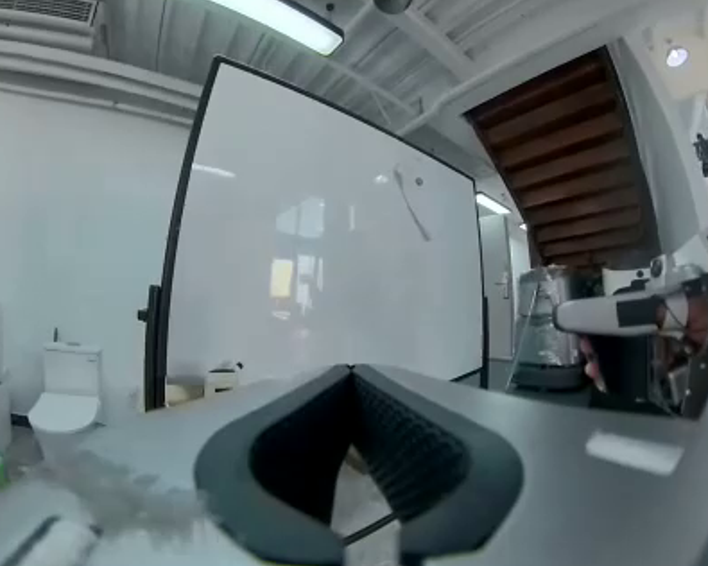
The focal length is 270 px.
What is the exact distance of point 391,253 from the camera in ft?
2.712

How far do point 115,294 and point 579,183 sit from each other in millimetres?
4057

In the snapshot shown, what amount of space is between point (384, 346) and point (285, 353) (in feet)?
1.005

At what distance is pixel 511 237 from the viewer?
3.477 meters

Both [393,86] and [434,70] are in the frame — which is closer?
[434,70]

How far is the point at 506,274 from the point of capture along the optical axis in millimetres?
3303

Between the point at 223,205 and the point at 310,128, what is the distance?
33.5 cm

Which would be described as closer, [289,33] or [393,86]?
[289,33]

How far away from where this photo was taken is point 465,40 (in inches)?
53.91

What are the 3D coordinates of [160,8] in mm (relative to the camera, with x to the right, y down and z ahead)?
(-1268, -1711, 925)

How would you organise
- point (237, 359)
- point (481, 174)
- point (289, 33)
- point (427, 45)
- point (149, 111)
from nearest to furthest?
point (237, 359)
point (289, 33)
point (427, 45)
point (149, 111)
point (481, 174)

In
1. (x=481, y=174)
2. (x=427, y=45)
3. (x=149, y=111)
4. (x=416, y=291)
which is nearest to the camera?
(x=416, y=291)

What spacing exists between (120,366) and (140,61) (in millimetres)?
2418

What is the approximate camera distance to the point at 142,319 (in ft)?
1.416

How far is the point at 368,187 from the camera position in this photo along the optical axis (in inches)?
30.49

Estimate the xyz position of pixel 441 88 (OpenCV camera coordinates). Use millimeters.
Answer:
(740, -1530, 1767)

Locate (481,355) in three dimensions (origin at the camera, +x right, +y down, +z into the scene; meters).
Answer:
(0.559, 0.335, 1.166)

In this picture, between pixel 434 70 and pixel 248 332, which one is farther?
pixel 434 70

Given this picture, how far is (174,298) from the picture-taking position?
18.27 inches

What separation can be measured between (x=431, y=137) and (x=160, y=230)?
259.9 cm

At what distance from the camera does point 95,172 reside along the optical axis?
4.708 ft

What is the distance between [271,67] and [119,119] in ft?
4.448

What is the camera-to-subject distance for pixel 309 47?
3.763 ft
